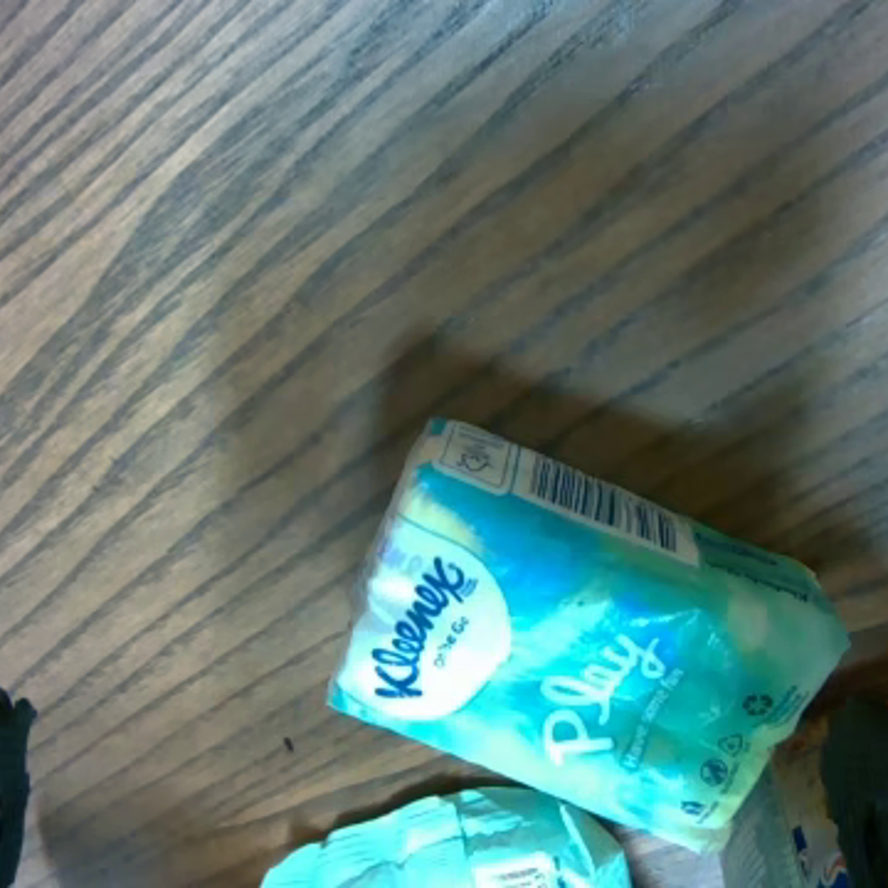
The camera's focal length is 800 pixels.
how far is the mint-green crinkled plastic packet at column 590, row 645 off the gripper centerline, left or right? Give it in centimetres. Answer: Approximately 2.3 cm right.
how far forward along the tool axis is the mint-green crinkled plastic packet at column 590, row 645 relative to the finger tips
Give it in centimetres. Answer: Something like 3.1 cm.
